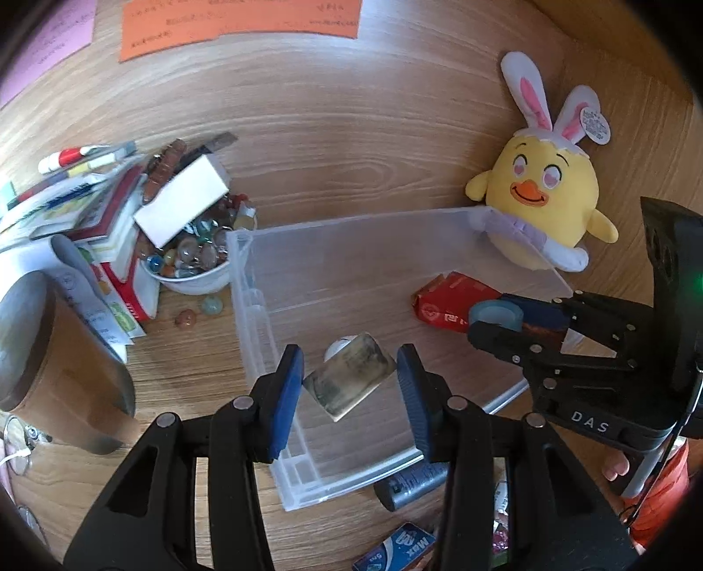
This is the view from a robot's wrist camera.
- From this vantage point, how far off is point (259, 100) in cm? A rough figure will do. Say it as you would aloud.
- eighteen centimetres
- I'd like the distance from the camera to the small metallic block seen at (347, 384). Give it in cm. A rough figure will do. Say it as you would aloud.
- eleven centimetres
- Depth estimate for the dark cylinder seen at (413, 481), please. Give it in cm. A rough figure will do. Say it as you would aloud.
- twelve centimetres
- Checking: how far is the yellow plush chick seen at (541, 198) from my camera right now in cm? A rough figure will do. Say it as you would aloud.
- twenty-three centimetres
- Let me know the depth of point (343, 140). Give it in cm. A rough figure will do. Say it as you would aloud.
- twenty-four centimetres
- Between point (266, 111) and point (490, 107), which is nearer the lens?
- point (266, 111)
